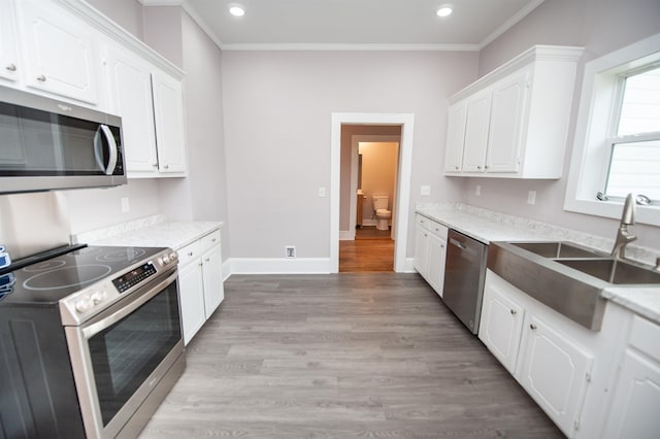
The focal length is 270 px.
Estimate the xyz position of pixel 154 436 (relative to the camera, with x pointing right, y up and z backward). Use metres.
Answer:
(-1.00, -1.24, -1.53)

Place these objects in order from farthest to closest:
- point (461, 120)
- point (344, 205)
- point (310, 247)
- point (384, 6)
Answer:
point (344, 205) > point (310, 247) > point (461, 120) > point (384, 6)

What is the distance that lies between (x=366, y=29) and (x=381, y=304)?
10.4 ft

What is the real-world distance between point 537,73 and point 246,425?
10.8 ft

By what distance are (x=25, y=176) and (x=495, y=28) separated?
4236 millimetres

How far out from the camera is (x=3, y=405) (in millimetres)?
1157

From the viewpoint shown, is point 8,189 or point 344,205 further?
point 344,205

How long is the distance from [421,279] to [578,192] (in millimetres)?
2072

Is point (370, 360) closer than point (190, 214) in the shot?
Yes

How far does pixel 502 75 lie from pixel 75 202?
367 cm

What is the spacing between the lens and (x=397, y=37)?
330 centimetres

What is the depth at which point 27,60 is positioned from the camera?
4.13 ft

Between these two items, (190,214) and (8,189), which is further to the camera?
(190,214)

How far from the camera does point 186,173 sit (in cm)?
271

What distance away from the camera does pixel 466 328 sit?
8.59 ft

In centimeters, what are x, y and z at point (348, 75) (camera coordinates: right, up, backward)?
(24, 193, -360)

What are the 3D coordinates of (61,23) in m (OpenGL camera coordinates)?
(-1.44, 1.05, -1.44)

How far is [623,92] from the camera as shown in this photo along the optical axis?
6.38ft

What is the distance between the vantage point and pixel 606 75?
197cm

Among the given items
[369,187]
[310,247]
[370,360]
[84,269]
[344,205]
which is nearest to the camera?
[84,269]

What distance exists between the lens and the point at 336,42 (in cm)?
345

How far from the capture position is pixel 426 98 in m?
3.65

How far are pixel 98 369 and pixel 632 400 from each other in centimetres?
234
